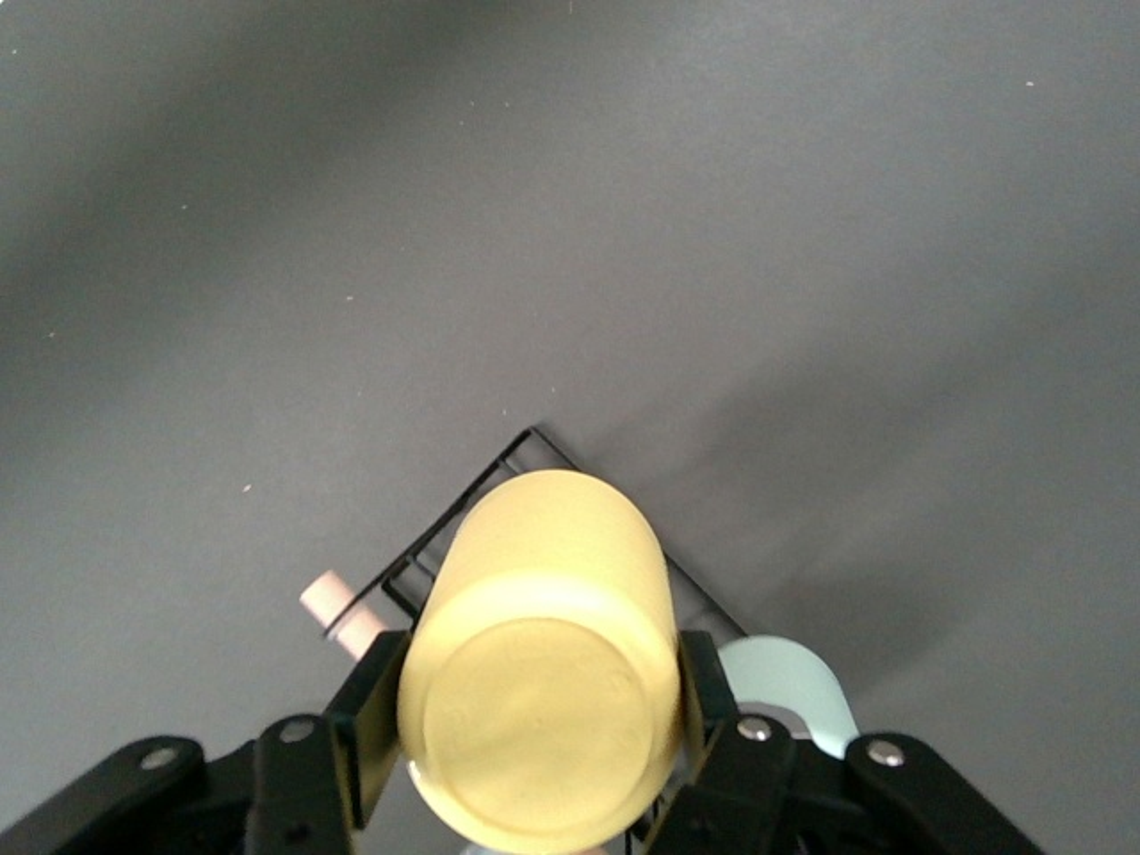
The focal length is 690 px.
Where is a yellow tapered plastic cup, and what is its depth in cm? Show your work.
Pixel: (540, 684)
Edges: (407, 661), (675, 661)
Apparent span = 675 - 407 = 268 px
Physical span ≈ 5.4 cm
Distance from the camera = focal length * physical span / apparent span = 690 * 5.4 / 268 = 13.9 cm
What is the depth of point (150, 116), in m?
0.394
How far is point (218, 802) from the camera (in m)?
0.103
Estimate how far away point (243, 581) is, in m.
0.417
